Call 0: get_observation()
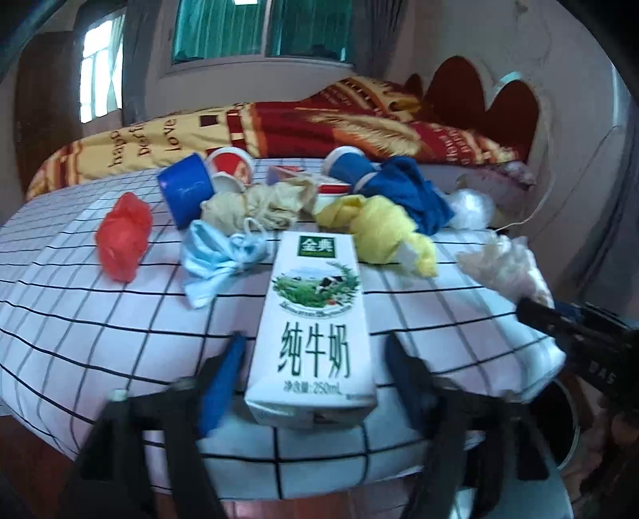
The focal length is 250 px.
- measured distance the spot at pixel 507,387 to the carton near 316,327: 15 centimeters
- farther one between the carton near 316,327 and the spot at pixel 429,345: the spot at pixel 429,345
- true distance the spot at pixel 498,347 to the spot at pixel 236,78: 216 centimeters
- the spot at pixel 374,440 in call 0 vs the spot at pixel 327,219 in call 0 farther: the spot at pixel 327,219 in call 0
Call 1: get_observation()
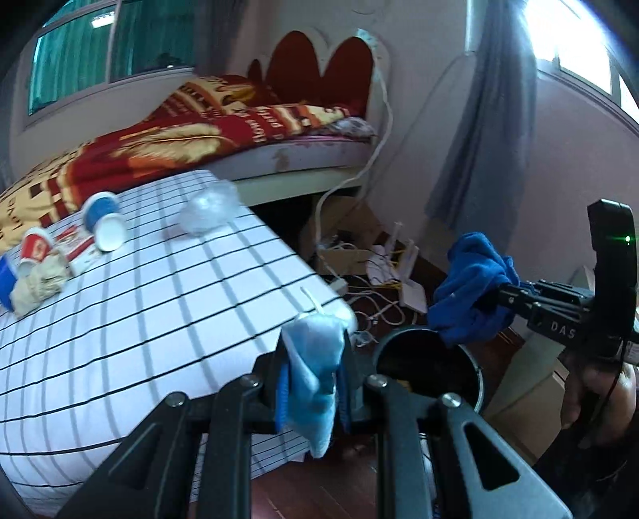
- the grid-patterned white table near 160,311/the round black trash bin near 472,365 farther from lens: the round black trash bin
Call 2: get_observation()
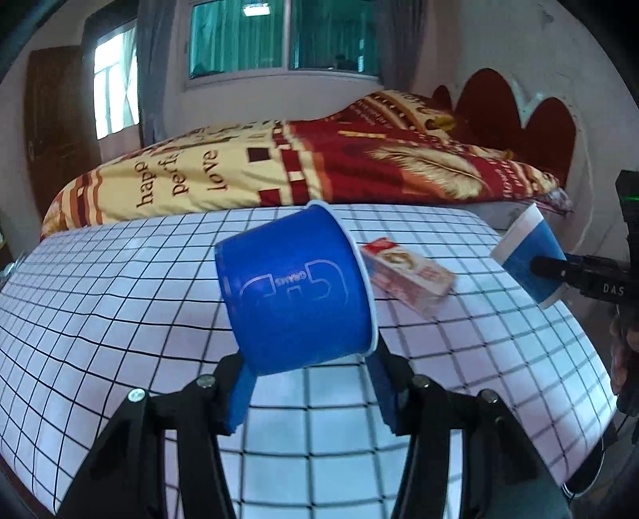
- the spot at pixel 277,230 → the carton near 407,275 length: 18 centimeters
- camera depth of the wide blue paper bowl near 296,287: 8 centimeters
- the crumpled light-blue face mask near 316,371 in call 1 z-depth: 10 centimeters
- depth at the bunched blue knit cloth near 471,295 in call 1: 16 centimeters
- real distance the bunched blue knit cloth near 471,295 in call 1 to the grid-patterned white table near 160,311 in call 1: 27 centimeters
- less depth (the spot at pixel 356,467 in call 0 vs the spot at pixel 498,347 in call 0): the spot at pixel 356,467 in call 0
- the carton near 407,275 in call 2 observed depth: 23 centimeters
